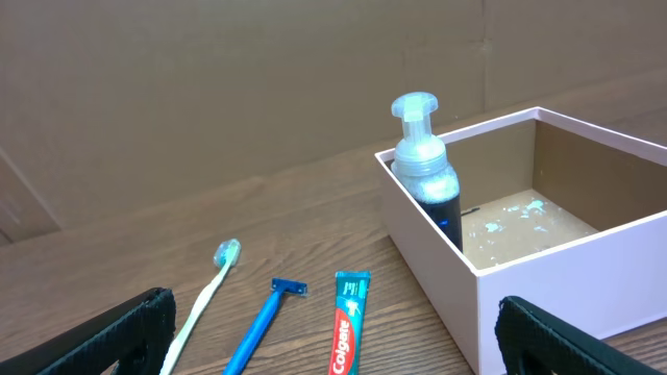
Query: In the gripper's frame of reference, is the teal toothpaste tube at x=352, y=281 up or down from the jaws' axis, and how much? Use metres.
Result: 0.156 metres down.
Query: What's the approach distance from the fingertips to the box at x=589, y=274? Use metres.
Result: Around 0.088 metres.
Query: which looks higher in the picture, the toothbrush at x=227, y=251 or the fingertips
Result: The toothbrush at x=227, y=251.
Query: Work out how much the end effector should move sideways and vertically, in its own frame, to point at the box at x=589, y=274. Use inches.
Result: 6.1 inches to the right and 2.5 inches down.
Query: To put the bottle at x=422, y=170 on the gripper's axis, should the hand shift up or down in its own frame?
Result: Down.
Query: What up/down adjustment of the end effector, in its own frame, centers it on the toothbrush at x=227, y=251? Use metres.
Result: 0.180 metres down.
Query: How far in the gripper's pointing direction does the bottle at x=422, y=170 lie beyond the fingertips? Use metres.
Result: Around 0.179 metres.
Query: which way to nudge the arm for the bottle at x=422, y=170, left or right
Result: Right.
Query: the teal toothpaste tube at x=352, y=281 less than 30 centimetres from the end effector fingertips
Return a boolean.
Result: True
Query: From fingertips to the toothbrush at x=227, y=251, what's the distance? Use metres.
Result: Around 0.350 metres.
